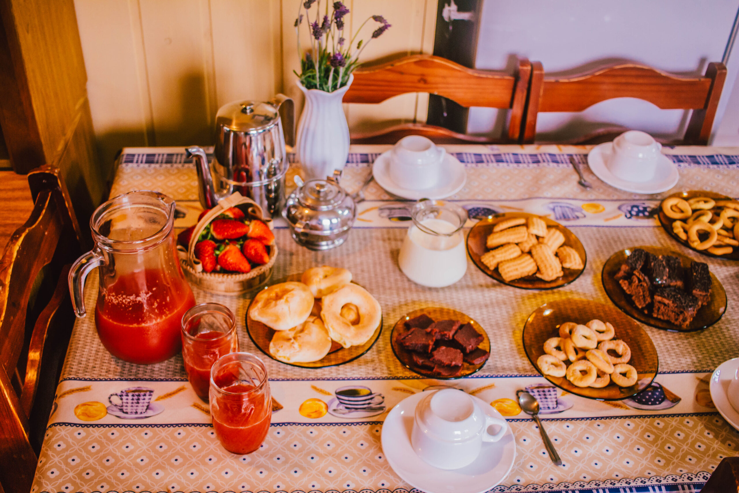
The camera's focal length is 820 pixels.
Query: What's the depth to the plate of bread roll at (314, 318)? (Unit: m) Reply in plain English.
Result: Around 1.17 metres.
Query: Let me know the depth of the plate of chocolate fudge at (664, 289). (Unit: m) Reply in plain English.
Result: Approximately 1.24 metres.
Query: What's the as-the-crow-flies distance from the point at (475, 281) to the plate of chocolate fudge at (664, 289)? (Unit: m) Reply in plain English.
Result: Approximately 0.28 metres.
Query: Is the stainless steel kettle at (248, 153) more remote from the camera than the glass pitcher of red juice at (135, 278)?
Result: yes
Query: Can you tell how far the glass plate at (327, 360) is from the camera? (Unit: m) Reply in plain English.
Result: It's about 1.14 metres away.
